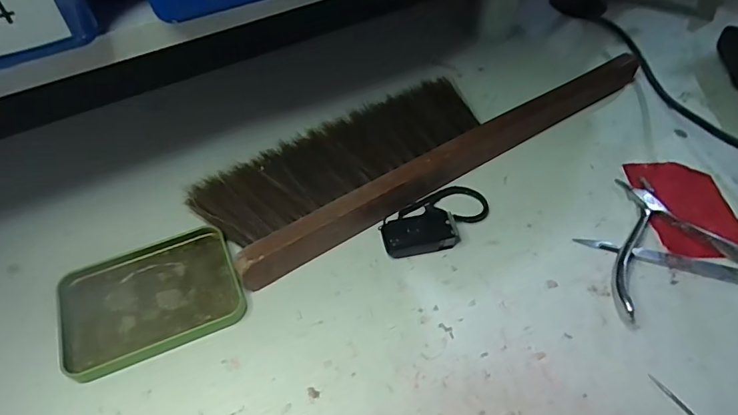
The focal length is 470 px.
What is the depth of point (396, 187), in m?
0.34
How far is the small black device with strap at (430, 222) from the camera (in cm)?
30.8
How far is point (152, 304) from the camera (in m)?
0.27
